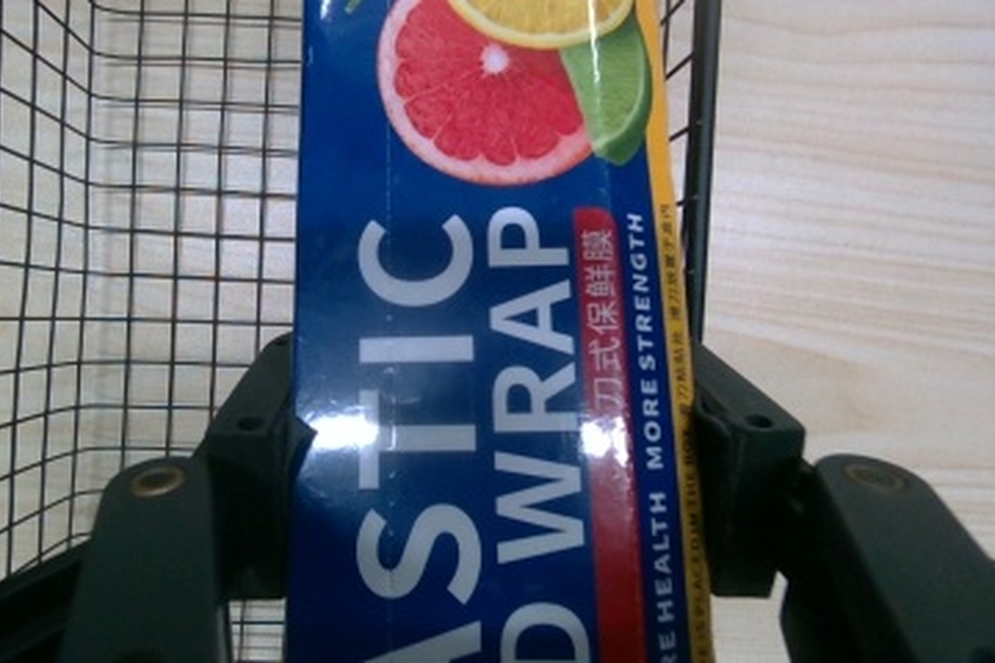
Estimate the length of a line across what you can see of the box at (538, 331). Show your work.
True size: about 5.0 cm
Endpoints: (297, 331), (686, 331)
Size in the image = 686 - 297 = 389 px
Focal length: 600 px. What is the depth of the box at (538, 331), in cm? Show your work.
Depth = focal length * true size / size in the image = 600 * 5.0 / 389 = 7.7 cm
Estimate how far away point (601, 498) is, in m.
0.072
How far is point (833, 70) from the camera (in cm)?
18.9
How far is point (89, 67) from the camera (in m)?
0.175
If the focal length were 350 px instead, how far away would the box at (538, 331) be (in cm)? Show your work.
Depth = focal length * true size / size in the image = 350 * 5.0 / 389 = 4.5 cm
